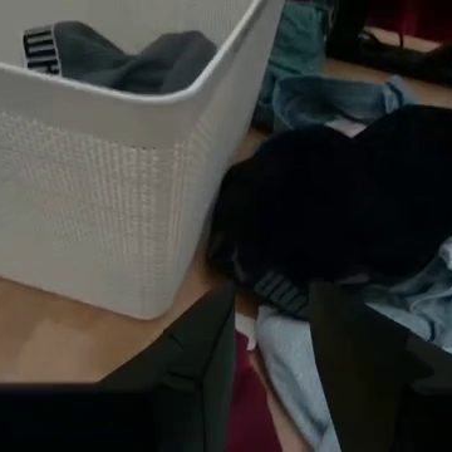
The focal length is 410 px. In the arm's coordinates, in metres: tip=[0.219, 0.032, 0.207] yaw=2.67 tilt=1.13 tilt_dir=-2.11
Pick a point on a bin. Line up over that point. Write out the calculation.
Bin: pixel (47, 188)
Going straight down, the gripper lands: below the picture
Gap right in the picture ~ -0.108 m
Gap up in the picture ~ 0.112 m
Picture right, in the arm's axes = (cos(yaw), sin(yaw)) = (cos(2.67), sin(2.67)) = (-0.891, 0.454)
Picture up, in the arm's axes = (-sin(yaw), cos(yaw)) = (-0.454, -0.891)
Move = gap right * picture right + gap up * picture up = -0.108 * (-0.891, 0.454) + 0.112 * (-0.454, -0.891) = (0.045, -0.149) m
Goal = tip + move = (0.219, 0.032) + (0.045, -0.149) = (0.264, -0.117) m
Length of the move = sqrt(0.045**2 + (-0.149)**2) = 0.156 m
Lined up before moving (within 0.02 m)? 0.156 >= 0.02, so no
